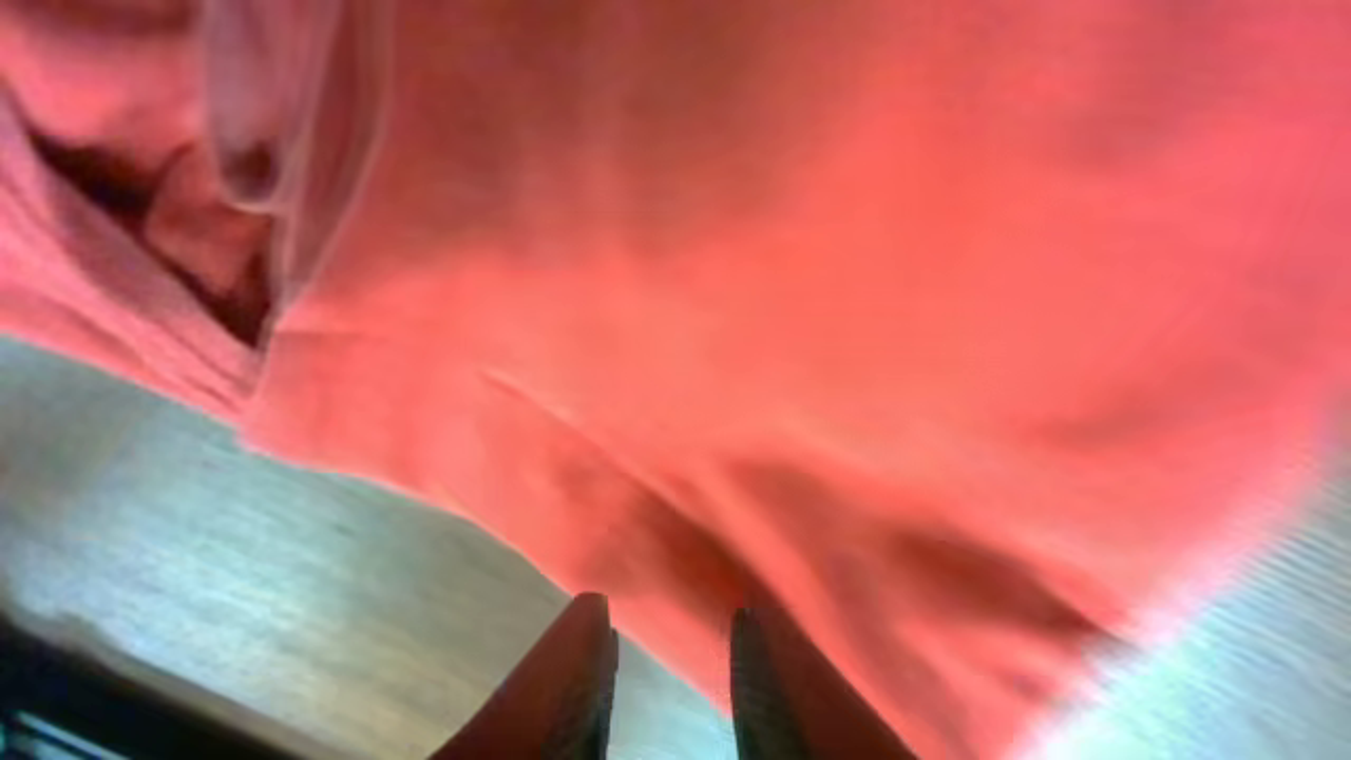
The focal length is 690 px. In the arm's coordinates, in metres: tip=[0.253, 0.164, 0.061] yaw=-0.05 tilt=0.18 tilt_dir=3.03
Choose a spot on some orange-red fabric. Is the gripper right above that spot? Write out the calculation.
Orange-red fabric: pixel (813, 298)
Going straight down, the gripper lands at: (721, 427)
Offset right in the image: about 0.016 m
Offset up in the image: about 0.032 m
Image right, in the arm's axes = (cos(yaw), sin(yaw)) = (cos(-0.05), sin(-0.05)) = (0.999, -0.050)
Image up, in the arm's axes = (-sin(yaw), cos(yaw)) = (0.050, 0.999)
Move = offset right * image right + offset up * image up = 0.016 * (0.999, -0.050) + 0.032 * (0.050, 0.999) = (0.018, 0.031) m
Target = tip + move = (0.253, 0.164) + (0.018, 0.031) = (0.271, 0.195) m
Length of the move = sqrt(0.018^2 + 0.031^2) = 0.036 m
Lined up (within 0.02 m)? 0.036 >= 0.02, so no
